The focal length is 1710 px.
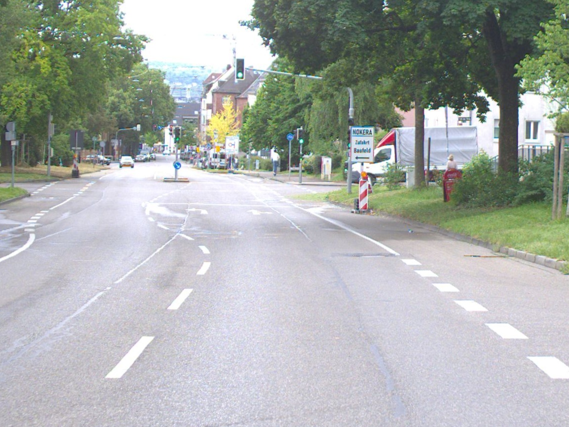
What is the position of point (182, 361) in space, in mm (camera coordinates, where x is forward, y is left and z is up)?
(13848, 816, -1185)

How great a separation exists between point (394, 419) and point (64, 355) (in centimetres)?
426

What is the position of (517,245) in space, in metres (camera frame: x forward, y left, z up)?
(31.43, -4.29, -0.58)

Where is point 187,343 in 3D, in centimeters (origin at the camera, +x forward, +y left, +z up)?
(1521, 86, -114)

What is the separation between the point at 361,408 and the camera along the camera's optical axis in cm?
1120

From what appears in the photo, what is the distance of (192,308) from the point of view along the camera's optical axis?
18.9m

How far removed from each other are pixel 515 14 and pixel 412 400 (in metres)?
32.7

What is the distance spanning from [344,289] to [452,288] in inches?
56.7

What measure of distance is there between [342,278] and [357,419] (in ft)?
42.6

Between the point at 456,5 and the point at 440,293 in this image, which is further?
the point at 456,5

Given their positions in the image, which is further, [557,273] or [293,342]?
[557,273]

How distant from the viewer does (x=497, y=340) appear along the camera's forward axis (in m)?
15.5

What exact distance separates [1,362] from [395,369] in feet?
10.3

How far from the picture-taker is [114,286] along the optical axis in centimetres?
2214

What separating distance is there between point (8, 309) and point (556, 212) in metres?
21.9

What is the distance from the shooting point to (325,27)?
42.4m

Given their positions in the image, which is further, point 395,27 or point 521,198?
point 395,27

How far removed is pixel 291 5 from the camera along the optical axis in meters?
43.3

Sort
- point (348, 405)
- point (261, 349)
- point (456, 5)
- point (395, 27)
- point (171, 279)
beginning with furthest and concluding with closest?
1. point (395, 27)
2. point (456, 5)
3. point (171, 279)
4. point (261, 349)
5. point (348, 405)

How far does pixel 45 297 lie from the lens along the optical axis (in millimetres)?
20023

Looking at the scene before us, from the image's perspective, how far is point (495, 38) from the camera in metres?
49.5

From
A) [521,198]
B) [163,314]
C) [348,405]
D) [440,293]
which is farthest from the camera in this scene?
[521,198]

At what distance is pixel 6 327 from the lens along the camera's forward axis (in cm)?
1658
